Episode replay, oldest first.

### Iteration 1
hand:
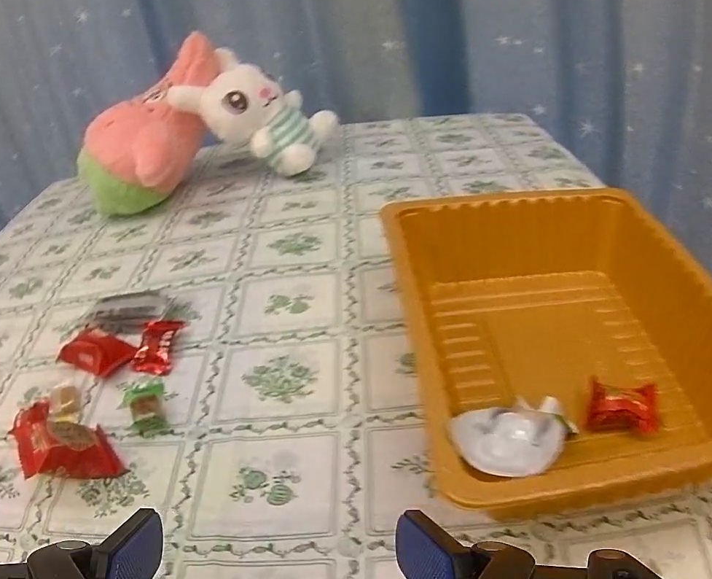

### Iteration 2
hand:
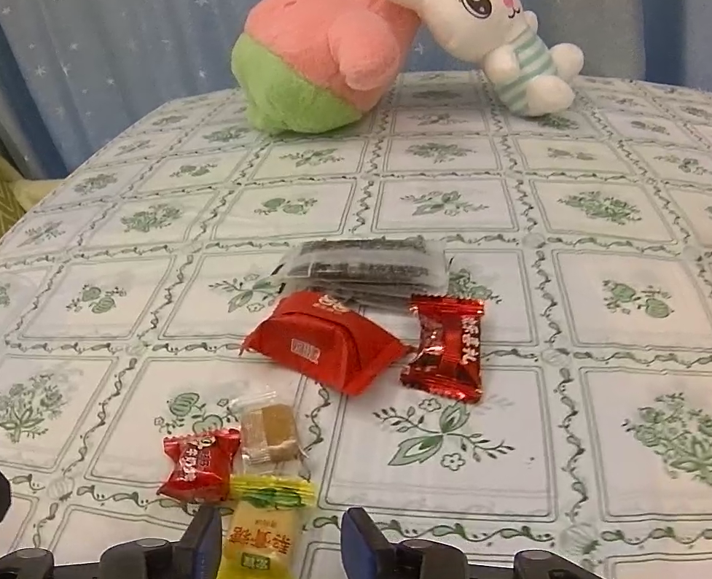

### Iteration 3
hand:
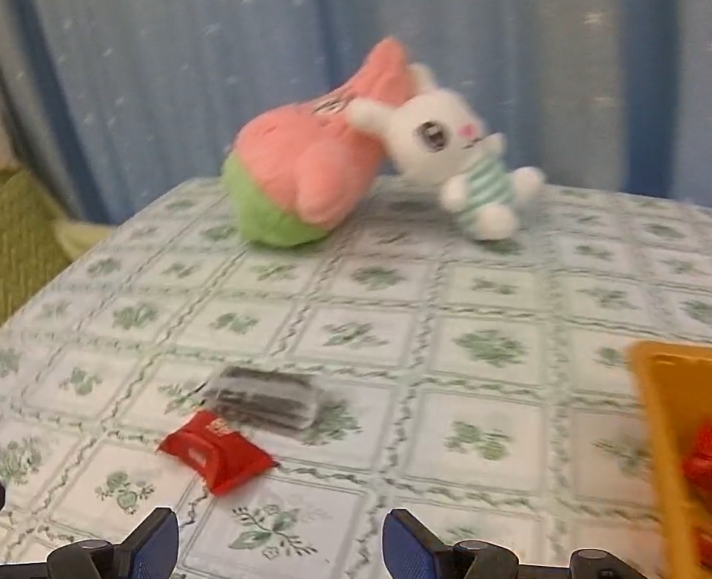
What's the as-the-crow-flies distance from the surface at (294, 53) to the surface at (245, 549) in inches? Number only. 31.9
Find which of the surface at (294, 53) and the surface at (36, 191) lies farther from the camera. surface at (36, 191)
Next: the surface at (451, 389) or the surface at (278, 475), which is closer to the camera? surface at (278, 475)
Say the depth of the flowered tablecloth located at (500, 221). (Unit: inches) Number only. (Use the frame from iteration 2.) 12.4
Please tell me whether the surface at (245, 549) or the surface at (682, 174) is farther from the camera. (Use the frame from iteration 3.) surface at (682, 174)
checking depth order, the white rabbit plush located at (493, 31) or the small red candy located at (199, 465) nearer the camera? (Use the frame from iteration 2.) small red candy
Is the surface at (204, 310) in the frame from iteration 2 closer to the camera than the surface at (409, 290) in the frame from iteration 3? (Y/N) Y
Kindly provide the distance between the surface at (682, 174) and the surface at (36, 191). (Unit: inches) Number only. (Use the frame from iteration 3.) 53.2
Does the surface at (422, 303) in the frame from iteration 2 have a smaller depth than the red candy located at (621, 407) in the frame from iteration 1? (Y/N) Y
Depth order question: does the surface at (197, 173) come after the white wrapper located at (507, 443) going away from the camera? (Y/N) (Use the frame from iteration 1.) Y
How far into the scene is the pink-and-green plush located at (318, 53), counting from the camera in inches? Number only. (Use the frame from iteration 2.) 15.7
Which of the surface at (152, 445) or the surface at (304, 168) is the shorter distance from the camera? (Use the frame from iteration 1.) surface at (152, 445)
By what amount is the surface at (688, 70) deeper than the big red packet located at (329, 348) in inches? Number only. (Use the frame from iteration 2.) 15.8
